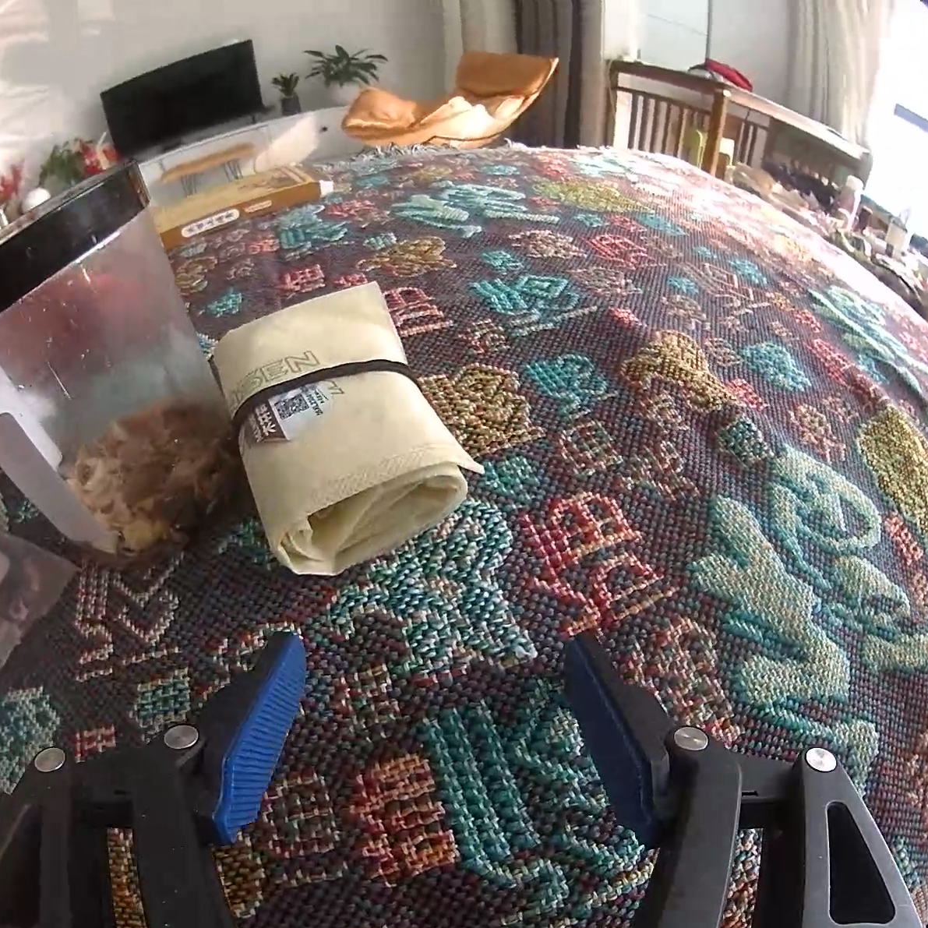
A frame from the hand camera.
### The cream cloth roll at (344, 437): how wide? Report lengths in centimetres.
Looks like 5.9 centimetres.

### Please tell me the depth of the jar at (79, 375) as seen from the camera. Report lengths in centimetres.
Approximately 9.6 centimetres.

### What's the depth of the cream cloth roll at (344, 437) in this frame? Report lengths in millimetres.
It's 130 millimetres away.

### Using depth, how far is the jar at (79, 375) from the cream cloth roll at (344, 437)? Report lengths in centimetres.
About 7.6 centimetres, straight-line.

